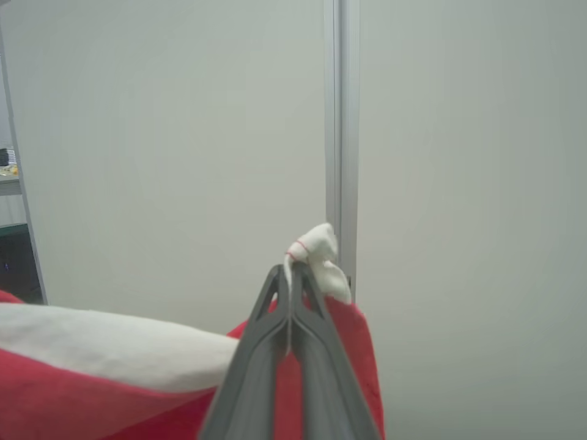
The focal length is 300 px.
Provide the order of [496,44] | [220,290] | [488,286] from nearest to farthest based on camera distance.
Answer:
[496,44] < [488,286] < [220,290]

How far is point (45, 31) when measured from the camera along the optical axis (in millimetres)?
799

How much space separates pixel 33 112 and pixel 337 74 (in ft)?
2.922

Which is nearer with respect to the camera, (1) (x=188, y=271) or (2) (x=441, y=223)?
(2) (x=441, y=223)

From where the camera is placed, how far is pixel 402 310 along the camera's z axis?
578mm

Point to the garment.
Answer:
[47, 366]

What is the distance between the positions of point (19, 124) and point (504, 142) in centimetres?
124.6

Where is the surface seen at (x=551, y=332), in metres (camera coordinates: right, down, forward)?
(0.436, 0.189, 0.495)

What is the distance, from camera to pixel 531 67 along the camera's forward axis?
469 mm

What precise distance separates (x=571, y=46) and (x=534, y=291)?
1.230 ft

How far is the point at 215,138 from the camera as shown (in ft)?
2.251

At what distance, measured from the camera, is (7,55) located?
0.853m

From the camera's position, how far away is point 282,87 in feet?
2.031

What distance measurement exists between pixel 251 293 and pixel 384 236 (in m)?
0.333

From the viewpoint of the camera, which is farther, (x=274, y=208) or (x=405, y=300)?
(x=274, y=208)

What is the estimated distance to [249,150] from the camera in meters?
0.661

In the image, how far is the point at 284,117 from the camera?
0.626 m

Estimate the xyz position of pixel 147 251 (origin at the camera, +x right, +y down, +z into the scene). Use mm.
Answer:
(-395, 85, 797)
